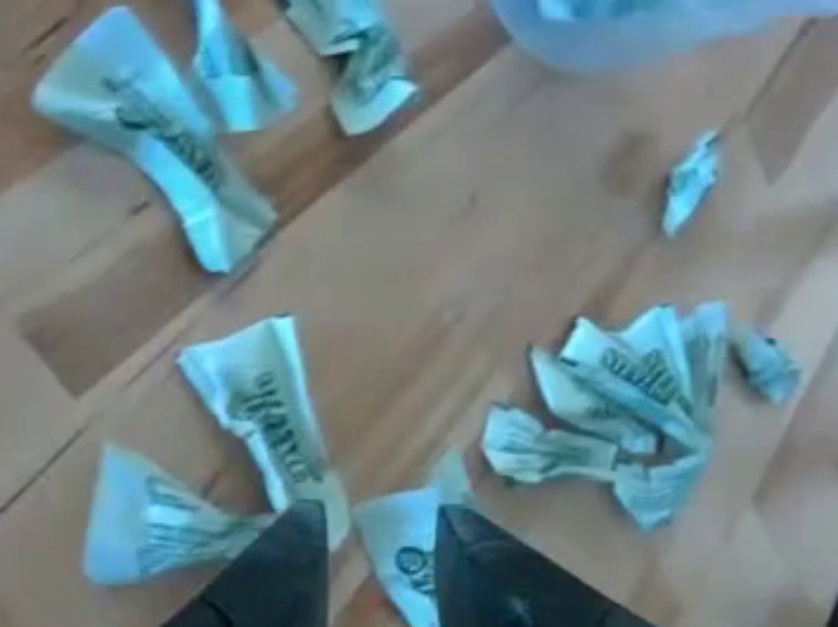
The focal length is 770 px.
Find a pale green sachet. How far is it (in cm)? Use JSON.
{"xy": [112, 93], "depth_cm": 17.0}
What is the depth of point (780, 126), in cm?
37.9
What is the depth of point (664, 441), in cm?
28.3
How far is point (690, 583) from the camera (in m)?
0.306
